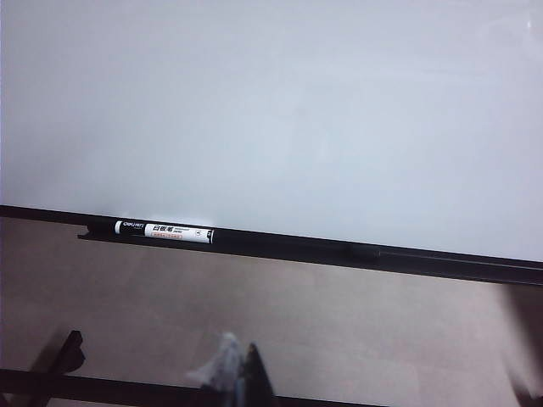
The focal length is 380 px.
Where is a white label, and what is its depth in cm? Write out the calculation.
Position in the image: (185, 233)
Endpoints: (145, 229), (211, 236)
Span in the image = √((211 - 145)² + (236 - 229)²) = 66 px
Actual span ≈ 7.5 cm
Distance = focal length × actual span / span in the image = 380 × 7.5 / 66 = 43.2 cm
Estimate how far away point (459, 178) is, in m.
0.385
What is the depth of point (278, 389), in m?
1.039
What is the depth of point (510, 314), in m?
1.295
